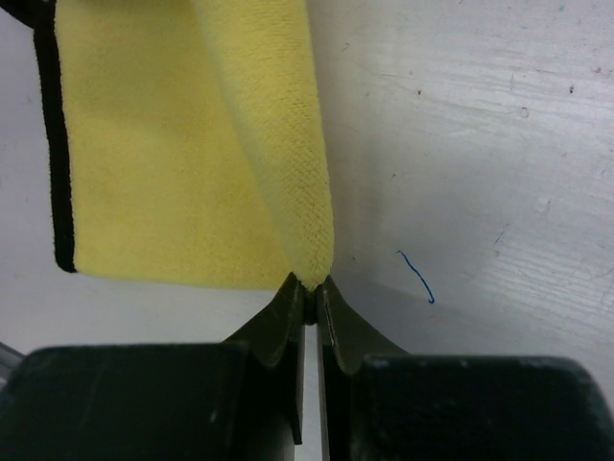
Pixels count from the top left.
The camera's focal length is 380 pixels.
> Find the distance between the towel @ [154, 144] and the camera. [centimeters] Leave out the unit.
16.7
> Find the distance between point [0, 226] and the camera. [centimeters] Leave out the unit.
23.0
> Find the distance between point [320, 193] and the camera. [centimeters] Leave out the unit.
13.5
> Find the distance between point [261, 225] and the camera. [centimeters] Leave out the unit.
15.5
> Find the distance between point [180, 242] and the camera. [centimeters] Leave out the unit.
16.9
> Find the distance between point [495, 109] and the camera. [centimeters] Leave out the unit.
12.5
